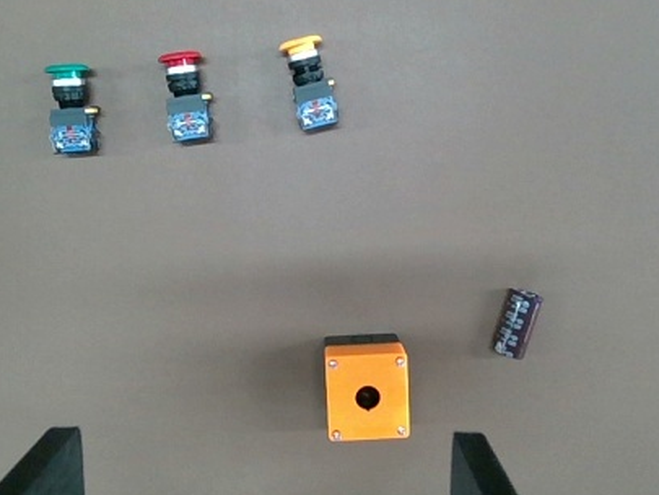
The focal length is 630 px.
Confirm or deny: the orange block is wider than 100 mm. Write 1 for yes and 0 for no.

0

